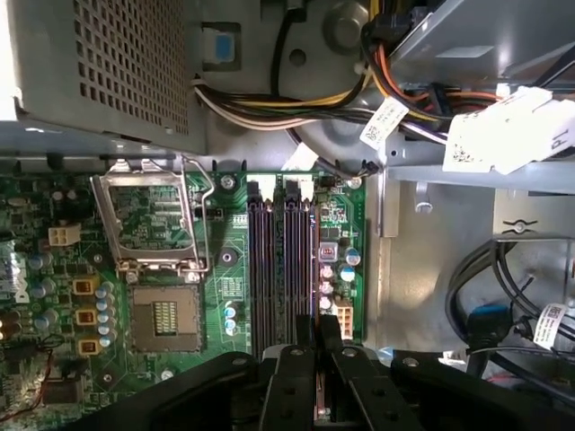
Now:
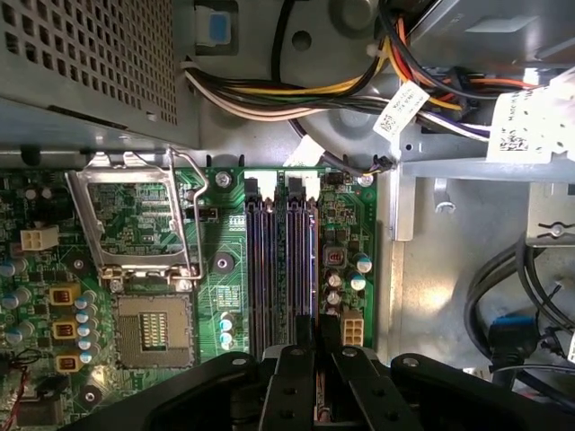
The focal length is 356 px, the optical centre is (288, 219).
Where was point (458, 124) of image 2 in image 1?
[436, 133]
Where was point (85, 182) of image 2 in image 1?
[107, 185]
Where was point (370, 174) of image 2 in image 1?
[359, 177]
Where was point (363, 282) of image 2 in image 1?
[353, 274]
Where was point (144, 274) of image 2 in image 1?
[157, 267]
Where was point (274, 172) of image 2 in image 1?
[273, 176]
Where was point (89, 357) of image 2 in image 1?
[107, 341]
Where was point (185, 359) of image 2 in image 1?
[193, 344]
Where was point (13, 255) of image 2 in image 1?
[40, 250]
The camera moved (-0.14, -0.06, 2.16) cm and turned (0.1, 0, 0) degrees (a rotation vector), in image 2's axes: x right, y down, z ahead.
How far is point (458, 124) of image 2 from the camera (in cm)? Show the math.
Match in image 1: (436, 133)
Lens distortion: small
With the camera's turn undone = (436, 133) rotated by (-0.1, 0, 0) degrees = (436, 134)
Shift in x = 436 - 458 = -22 px
Pixels from centre = 436 - 288 = 148 px
Depth = (focal length * move right - pixels from centre * move ahead) / shift = (356 * (-0.14) - 148 * 2.16) / (-22) = (-49.84 - 319.68) / (-22) = -369.52 / (-22) = 16.8 cm
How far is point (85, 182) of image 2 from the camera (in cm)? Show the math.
Match in image 1: (107, 185)
Lens distortion: small
With the camera's turn undone = (107, 185) rotated by (-0.1, 0, 0) degrees = (107, 186)
Shift in x = 107 - 85 = 22 px
Pixels from centre = 107 - 288 = -181 px
Depth = (focal length * move right - pixels from centre * move ahead) / shift = (356 * (-0.14) - (-181) * 2.16) / 22 = (-49.84 - (-390.96)) / 22 = 341.12 / 22 = 15.5 cm
